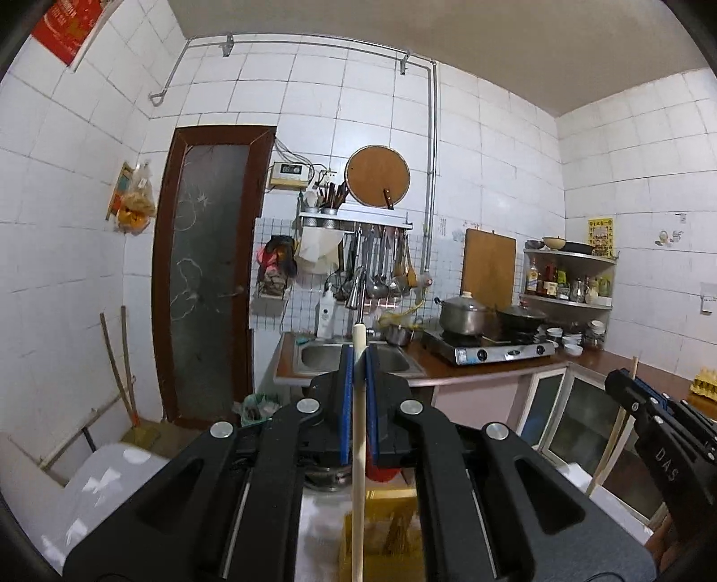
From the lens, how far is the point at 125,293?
4.067 ft

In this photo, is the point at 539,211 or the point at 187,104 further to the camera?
the point at 539,211

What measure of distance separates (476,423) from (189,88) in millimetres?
2553

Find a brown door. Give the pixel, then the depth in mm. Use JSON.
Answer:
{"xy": [206, 278], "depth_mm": 1365}

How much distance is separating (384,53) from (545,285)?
6.369 ft

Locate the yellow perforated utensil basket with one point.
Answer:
(380, 533)

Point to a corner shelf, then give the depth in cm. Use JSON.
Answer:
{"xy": [569, 278], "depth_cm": 157.9}

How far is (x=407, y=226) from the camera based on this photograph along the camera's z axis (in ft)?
4.73

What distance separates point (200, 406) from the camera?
1.43m

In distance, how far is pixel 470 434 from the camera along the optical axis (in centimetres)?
6.2

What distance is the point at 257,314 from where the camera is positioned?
1.42 meters

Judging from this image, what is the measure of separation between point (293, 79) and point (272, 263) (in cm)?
114.8

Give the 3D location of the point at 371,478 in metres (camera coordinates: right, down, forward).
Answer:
(0.063, 0.934, 1.101)

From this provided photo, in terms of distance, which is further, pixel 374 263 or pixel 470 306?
pixel 374 263

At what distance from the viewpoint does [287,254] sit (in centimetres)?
131.9

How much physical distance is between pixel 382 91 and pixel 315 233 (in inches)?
41.12

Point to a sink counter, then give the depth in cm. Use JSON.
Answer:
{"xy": [322, 358], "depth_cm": 113.3}

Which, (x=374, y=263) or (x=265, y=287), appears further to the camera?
(x=374, y=263)

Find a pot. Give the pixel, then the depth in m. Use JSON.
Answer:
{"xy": [461, 313], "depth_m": 1.230}

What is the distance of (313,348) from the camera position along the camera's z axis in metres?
1.25

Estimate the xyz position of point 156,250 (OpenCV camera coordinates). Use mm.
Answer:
(-1162, -198, 1274)

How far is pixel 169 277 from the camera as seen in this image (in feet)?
4.32

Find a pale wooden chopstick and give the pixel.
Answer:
[357,447]
